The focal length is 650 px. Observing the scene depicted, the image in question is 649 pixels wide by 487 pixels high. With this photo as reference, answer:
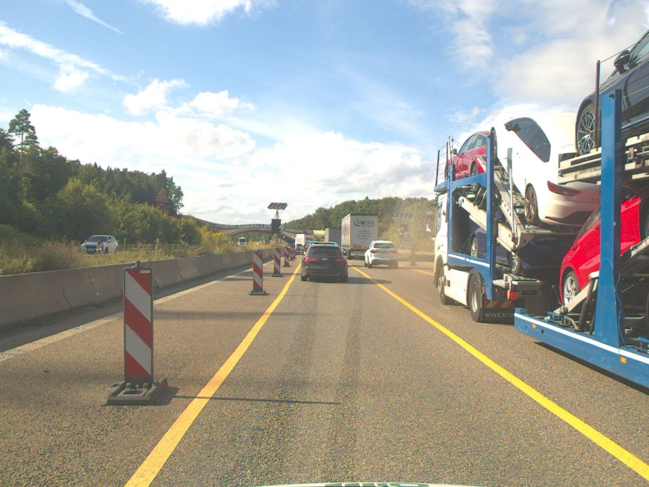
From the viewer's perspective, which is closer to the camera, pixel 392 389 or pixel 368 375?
pixel 392 389

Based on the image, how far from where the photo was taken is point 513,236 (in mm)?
11545

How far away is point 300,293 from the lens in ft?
63.4

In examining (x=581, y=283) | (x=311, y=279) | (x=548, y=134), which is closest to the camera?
(x=581, y=283)

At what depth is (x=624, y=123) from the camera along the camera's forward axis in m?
6.90

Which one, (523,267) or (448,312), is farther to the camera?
(448,312)

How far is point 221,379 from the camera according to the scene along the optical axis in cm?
726

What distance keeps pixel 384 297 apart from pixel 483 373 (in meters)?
11.1

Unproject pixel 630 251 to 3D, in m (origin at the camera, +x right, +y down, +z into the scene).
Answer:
(3.20, 0.08, 6.76)

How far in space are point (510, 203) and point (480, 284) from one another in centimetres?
198

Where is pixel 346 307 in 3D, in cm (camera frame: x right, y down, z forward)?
(51, 144, 1554)

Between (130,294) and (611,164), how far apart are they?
5.61 m

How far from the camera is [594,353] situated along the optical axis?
762 centimetres

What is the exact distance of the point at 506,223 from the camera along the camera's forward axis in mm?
11863

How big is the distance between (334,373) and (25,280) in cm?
704

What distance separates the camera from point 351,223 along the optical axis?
5886 centimetres

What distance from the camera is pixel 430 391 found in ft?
22.6

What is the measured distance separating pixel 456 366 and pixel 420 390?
5.05 ft

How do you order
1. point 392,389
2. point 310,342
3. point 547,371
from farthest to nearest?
point 310,342, point 547,371, point 392,389

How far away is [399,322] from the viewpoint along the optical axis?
1274cm

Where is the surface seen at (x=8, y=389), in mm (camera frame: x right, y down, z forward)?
(-3124, 1373, 6575)

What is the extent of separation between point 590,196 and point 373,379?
4952 mm
